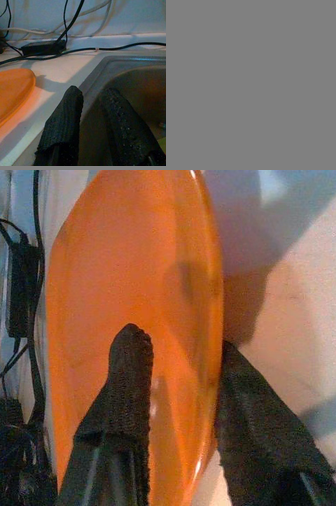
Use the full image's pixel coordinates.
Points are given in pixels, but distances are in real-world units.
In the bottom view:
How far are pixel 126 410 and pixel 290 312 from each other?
5.7 centimetres

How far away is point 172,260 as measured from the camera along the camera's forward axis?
0.407ft

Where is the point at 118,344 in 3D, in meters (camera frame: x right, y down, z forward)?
(-0.016, 0.002, 0.091)

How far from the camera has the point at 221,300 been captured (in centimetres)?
8.7

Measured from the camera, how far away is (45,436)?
318 mm

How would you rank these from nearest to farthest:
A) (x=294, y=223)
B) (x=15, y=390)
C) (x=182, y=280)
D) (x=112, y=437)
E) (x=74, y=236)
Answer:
(x=112, y=437), (x=294, y=223), (x=182, y=280), (x=74, y=236), (x=15, y=390)

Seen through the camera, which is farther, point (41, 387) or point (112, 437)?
point (41, 387)

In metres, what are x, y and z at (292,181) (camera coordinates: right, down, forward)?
(0.037, -0.047, 0.087)

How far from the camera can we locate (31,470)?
0.945 feet

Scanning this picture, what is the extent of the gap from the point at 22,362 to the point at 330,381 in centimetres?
44.1

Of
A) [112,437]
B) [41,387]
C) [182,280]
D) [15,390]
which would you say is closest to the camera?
[112,437]

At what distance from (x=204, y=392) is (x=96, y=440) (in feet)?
0.11

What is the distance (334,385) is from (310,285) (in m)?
0.03

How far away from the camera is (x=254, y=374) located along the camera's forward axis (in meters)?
0.08

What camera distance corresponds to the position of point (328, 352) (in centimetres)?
7.9

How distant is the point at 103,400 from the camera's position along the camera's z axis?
0.227 ft

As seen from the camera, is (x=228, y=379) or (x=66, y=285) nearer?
(x=228, y=379)

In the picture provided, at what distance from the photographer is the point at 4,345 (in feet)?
1.42

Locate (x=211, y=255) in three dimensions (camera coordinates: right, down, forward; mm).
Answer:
(13, -25, 88)

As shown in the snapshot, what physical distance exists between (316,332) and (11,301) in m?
0.38

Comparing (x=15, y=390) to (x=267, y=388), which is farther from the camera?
(x=15, y=390)

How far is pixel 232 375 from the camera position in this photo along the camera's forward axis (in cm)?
7.8

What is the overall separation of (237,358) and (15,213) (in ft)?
1.29
